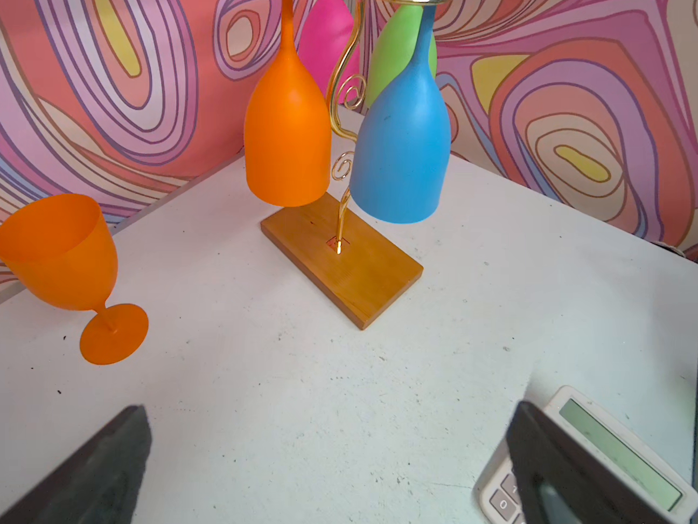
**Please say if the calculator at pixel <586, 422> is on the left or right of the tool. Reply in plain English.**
With the gripper as reference, the calculator at pixel <586, 422> sits to the right.

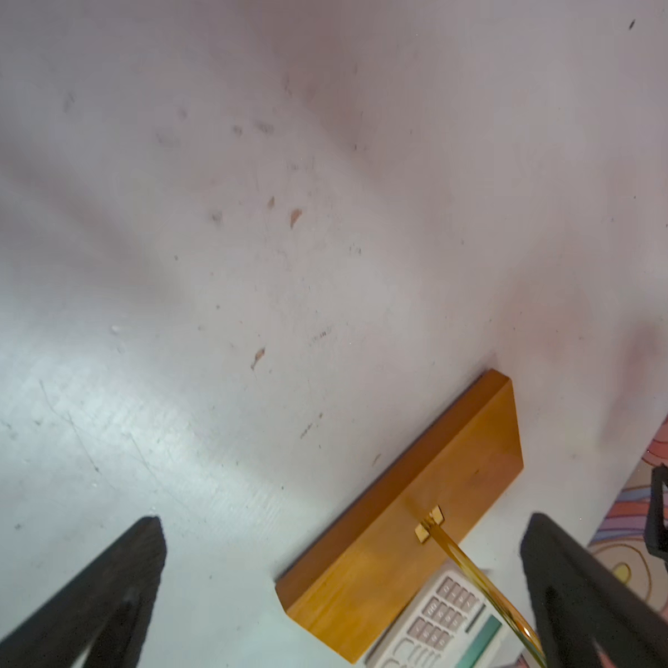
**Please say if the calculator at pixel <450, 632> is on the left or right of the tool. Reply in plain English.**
With the gripper as reference, the calculator at pixel <450, 632> sits to the right.

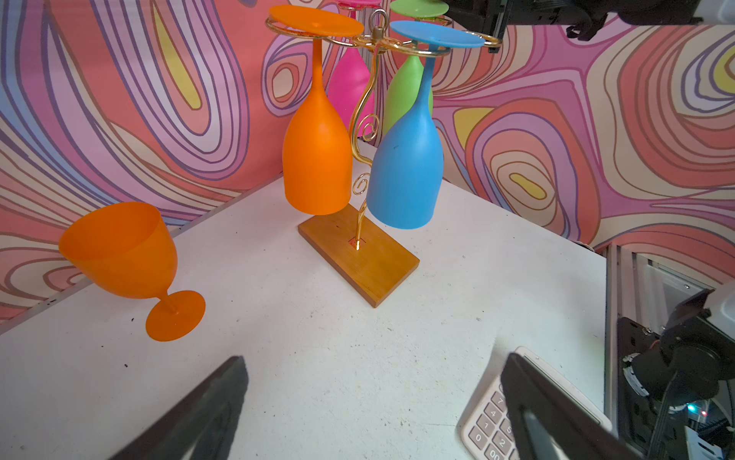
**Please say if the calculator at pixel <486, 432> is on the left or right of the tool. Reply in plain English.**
With the gripper as reference, the calculator at pixel <486, 432> sits to the right.

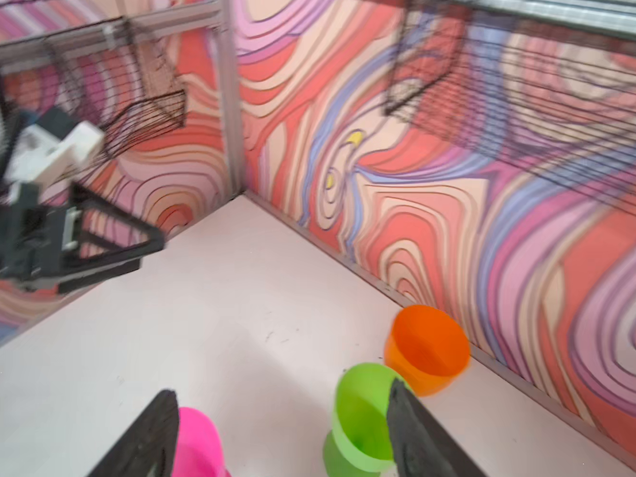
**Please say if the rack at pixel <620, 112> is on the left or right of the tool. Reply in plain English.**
With the gripper as reference, the rack at pixel <620, 112> sits to the right.

